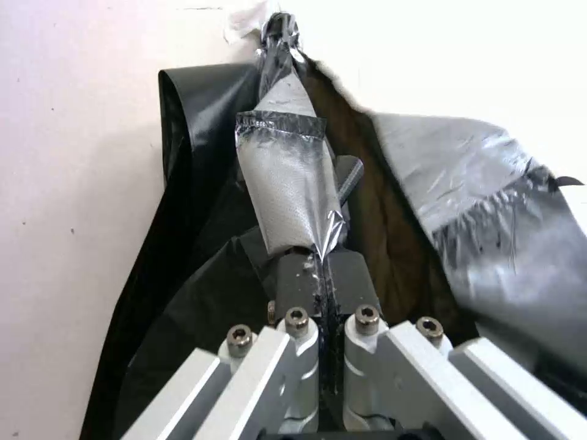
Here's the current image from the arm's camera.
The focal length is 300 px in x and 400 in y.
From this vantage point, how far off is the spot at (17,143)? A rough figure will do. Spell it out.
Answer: Twenty-eight centimetres.
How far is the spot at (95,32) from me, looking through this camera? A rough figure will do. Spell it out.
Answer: Twenty-nine centimetres.
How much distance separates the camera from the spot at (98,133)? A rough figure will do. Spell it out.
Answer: Thirty-one centimetres.
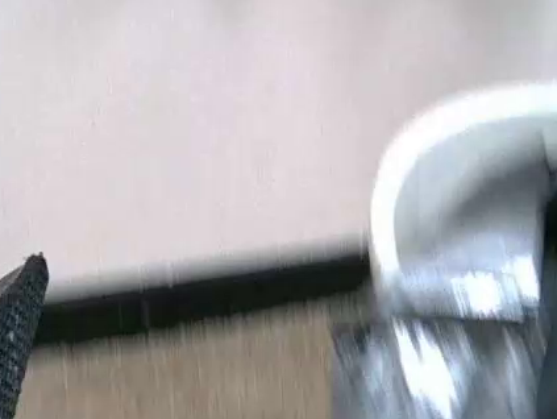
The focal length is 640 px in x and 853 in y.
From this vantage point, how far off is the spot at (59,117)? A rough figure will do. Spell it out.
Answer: Fifty-four centimetres.
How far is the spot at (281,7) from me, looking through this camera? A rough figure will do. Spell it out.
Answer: Fifty-five centimetres.
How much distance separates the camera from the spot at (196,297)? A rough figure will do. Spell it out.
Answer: Sixty-three centimetres.
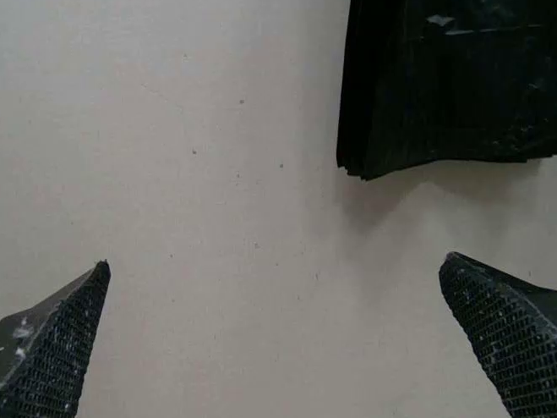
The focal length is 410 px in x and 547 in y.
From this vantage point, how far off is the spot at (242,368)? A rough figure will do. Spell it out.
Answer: Fifty-five centimetres.
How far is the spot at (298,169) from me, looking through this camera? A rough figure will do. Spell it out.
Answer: Fifty-two centimetres.
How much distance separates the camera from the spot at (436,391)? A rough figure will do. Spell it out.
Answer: Fifty-eight centimetres.
